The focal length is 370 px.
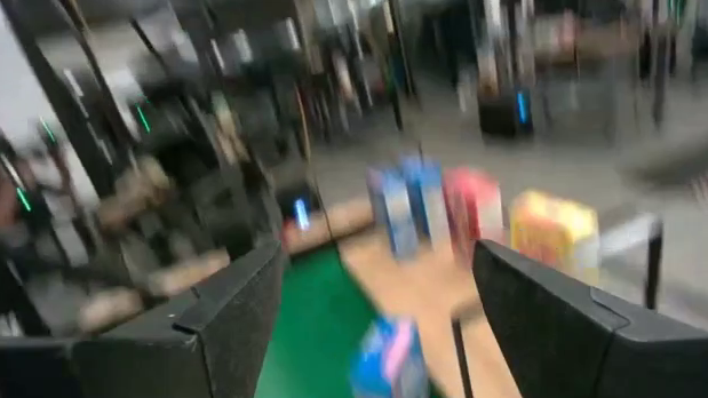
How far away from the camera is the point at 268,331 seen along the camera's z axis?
0.09 meters

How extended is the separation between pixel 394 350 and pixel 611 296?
244 mm

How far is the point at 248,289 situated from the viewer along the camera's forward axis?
7.8 cm

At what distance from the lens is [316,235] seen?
0.68 meters

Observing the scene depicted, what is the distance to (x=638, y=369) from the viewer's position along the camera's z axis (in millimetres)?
54

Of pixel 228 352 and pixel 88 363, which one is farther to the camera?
pixel 228 352

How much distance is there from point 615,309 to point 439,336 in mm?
328

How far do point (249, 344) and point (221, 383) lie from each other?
0.01 m

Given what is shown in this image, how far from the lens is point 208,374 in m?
0.06

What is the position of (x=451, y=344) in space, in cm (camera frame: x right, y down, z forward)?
(9.4, 14.1, 35.9)

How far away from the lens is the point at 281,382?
415mm

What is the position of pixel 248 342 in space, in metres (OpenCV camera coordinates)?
(-0.022, 0.031, 0.079)

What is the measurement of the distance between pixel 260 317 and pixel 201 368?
25 mm

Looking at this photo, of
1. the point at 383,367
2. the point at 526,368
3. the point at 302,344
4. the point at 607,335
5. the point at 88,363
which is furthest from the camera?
the point at 302,344

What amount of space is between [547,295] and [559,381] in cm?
1.6

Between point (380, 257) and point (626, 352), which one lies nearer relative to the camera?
point (626, 352)

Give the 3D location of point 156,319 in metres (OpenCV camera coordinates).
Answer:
(-0.034, 0.020, 0.063)

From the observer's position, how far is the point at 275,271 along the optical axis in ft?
0.31

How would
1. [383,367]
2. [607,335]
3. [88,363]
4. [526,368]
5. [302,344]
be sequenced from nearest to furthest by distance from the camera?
[88,363]
[607,335]
[526,368]
[383,367]
[302,344]

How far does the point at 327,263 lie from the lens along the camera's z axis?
594 millimetres

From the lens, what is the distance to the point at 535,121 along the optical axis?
290.7 centimetres

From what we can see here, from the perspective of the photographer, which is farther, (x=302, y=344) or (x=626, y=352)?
(x=302, y=344)
